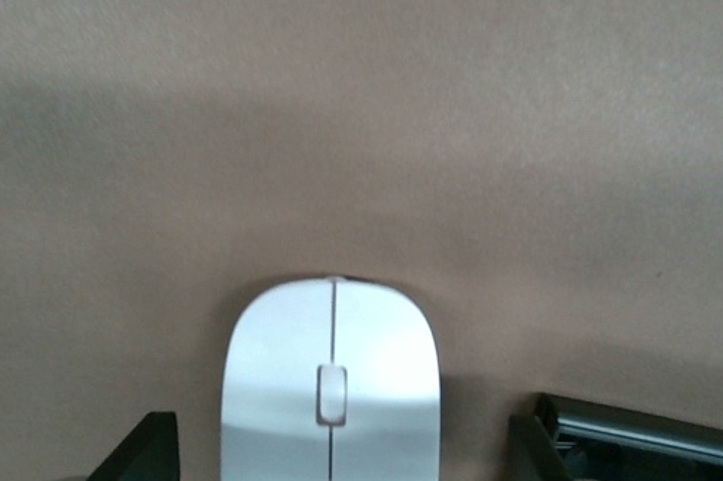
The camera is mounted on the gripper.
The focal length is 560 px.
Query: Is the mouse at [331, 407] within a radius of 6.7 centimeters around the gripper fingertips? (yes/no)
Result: yes
